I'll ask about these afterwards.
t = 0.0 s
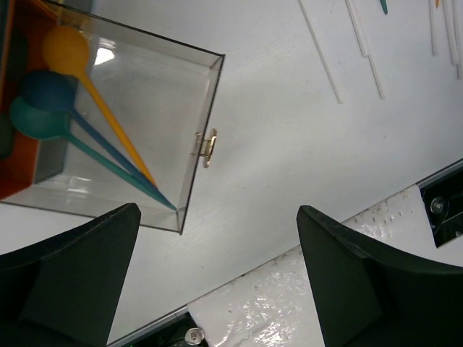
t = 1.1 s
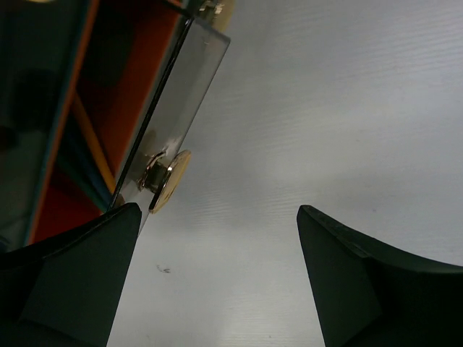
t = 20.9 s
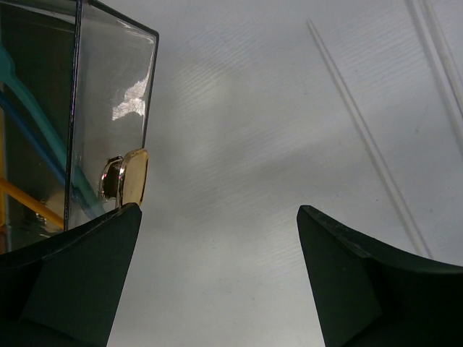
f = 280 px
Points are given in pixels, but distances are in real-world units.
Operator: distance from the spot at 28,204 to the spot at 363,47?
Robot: 29 cm.
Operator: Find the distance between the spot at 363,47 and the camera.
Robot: 21 cm.
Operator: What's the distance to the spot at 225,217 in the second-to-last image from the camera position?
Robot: 29 cm.
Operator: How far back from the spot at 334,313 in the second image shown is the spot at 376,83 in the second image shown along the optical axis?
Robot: 12 cm.
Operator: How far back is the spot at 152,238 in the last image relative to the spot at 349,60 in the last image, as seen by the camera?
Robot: 8 cm.
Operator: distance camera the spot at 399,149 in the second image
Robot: 23 cm.
